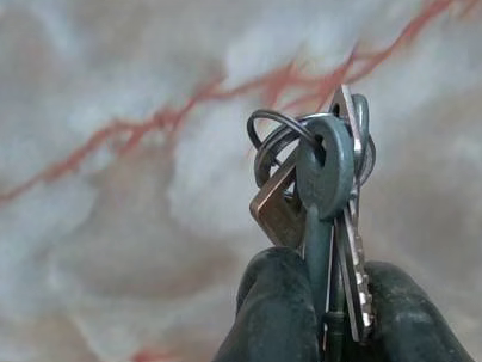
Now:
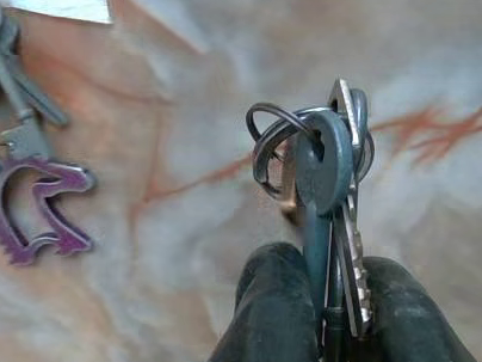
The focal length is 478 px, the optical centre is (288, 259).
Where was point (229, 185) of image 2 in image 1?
[73, 181]
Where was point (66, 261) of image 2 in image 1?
out of view
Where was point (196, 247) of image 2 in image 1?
[48, 261]
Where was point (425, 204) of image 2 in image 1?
hidden
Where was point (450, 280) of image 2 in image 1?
hidden
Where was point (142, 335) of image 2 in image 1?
out of view
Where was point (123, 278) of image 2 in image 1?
out of view
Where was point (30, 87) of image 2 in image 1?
out of view
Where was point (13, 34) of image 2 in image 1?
out of view
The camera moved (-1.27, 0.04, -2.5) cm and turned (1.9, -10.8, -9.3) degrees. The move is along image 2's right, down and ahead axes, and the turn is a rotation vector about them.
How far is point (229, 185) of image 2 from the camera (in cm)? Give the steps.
In image 1: (73, 181)
Lens distortion: small
Without the rotation = (73, 181) rotated by (-1.9, 10.8, 9.3) degrees = (187, 177)
Shift in x = 187 - 229 = -42 px
Pixels from centre = 187 - 288 = -101 px
Depth = (focal length · move right - pixels from centre · move ahead) / shift = (478 · (-1.27) - (-101) · (-2.5)) / (-42) = (-607.06 - 252.5) / (-42) = -859.56 / (-42) = 20.5 cm
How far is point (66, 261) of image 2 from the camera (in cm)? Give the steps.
In image 1: out of view, so can't triangulate
Depth ≈ 22.7 cm
